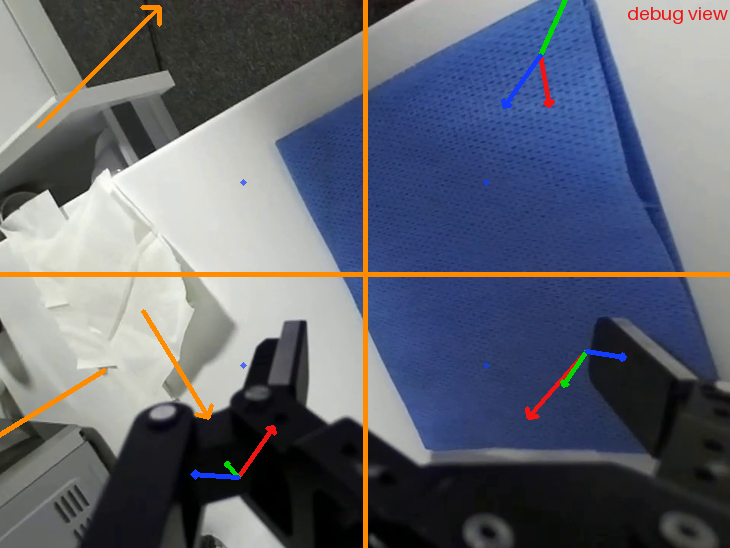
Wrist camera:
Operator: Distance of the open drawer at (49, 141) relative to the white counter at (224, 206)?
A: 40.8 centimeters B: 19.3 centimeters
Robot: A
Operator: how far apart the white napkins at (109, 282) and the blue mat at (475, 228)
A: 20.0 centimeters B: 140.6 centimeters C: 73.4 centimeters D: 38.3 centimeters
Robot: D
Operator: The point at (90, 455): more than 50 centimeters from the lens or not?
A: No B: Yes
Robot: B
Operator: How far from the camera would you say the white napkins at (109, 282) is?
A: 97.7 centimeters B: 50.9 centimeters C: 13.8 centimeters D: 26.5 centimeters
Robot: B
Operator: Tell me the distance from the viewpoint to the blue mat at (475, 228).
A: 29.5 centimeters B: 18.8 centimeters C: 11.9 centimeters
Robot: A
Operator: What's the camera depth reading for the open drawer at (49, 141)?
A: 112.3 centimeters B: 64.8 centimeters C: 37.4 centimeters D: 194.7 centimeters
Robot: B
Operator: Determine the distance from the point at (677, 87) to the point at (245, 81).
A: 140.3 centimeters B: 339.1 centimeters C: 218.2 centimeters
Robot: A
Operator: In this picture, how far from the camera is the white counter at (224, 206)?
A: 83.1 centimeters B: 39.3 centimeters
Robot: B
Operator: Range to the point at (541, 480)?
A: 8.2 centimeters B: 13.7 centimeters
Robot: A
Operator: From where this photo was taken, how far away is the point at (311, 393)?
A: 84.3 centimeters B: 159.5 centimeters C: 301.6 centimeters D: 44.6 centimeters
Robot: D
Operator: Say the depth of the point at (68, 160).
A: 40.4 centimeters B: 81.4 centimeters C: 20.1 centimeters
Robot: B
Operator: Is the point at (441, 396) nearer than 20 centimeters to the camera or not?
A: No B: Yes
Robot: A
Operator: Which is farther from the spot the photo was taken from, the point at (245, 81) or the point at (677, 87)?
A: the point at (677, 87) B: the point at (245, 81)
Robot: B
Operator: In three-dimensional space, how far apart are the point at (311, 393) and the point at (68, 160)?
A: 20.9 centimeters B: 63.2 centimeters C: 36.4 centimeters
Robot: B
